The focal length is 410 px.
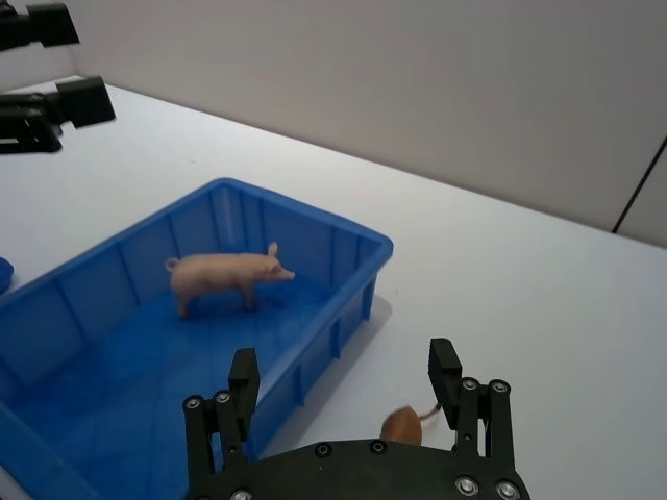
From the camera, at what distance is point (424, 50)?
0.453 meters

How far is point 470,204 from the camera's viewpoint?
48.0 centimetres

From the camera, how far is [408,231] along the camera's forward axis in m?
0.435

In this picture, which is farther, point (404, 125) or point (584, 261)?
point (404, 125)

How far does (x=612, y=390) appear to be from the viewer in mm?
291

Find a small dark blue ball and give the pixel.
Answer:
(3, 274)

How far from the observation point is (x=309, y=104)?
0.567 m

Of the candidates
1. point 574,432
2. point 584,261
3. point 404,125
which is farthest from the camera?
point 404,125

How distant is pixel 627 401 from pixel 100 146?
25.34 inches

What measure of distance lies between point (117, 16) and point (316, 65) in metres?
0.386

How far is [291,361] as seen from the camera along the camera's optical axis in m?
0.222

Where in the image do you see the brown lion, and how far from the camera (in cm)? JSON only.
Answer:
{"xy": [400, 425], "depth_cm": 21.8}

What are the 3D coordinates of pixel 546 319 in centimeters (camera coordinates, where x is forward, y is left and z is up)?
(34.2, -18.0, -5.8)

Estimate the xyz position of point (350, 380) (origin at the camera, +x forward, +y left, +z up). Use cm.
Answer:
(29.3, -1.4, -9.3)

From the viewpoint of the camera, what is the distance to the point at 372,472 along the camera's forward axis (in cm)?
10.3

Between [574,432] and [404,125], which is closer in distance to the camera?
[574,432]

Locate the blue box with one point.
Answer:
[322, 343]

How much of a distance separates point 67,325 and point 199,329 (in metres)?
0.089

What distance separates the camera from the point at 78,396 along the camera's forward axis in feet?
0.890

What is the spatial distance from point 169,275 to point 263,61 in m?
0.362

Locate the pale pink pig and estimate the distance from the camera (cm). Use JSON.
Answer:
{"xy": [224, 280], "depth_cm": 31.7}
